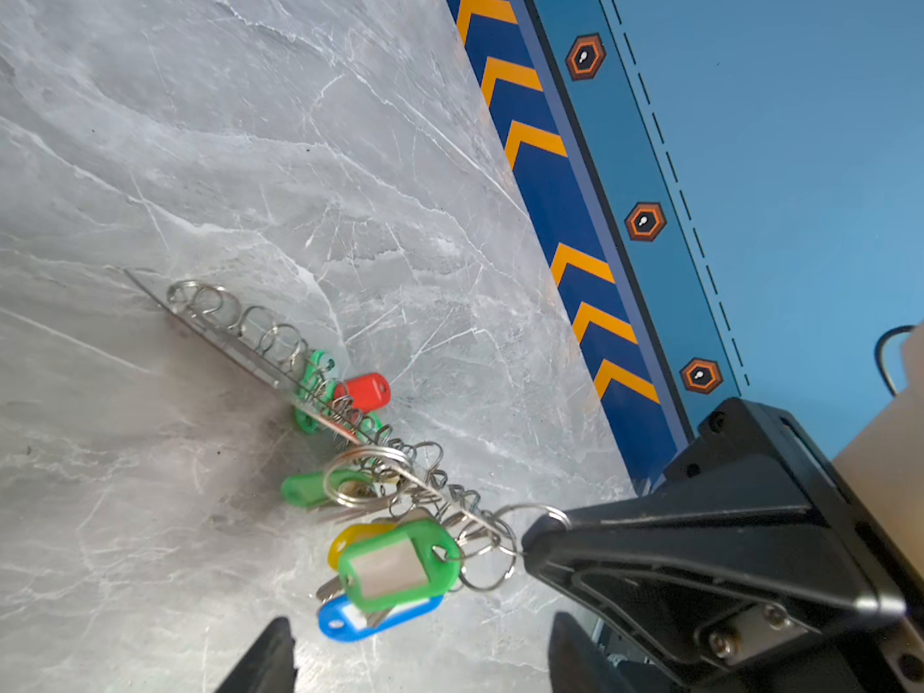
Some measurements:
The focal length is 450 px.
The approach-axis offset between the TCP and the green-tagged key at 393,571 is 1.7 in.
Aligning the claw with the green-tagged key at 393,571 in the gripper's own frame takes 0.3 in to the left and 1.1 in down.
